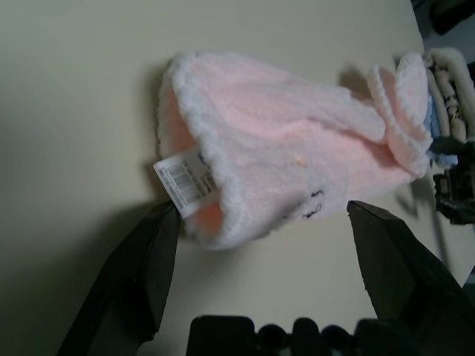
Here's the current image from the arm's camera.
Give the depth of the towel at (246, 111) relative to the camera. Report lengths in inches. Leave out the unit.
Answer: 5.7
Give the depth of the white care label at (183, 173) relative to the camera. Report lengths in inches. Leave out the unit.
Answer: 4.6
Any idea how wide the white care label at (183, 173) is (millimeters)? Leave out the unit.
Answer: 20
